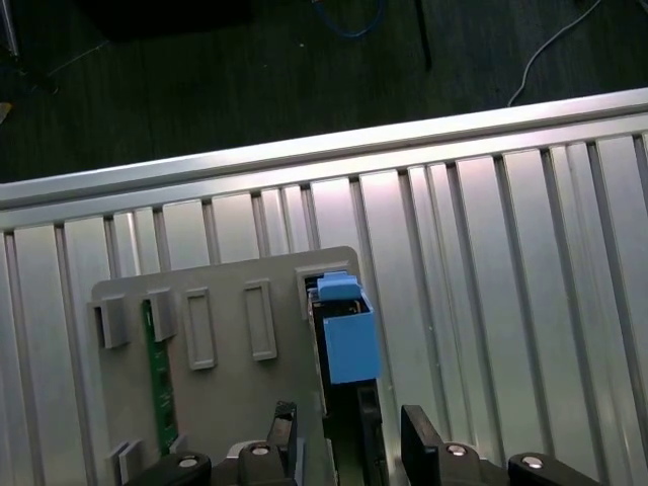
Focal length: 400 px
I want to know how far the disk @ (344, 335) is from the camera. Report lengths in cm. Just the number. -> 15.7
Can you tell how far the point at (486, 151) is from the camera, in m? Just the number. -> 0.324
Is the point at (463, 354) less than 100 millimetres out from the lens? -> no
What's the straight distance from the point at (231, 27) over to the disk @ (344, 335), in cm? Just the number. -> 125.5
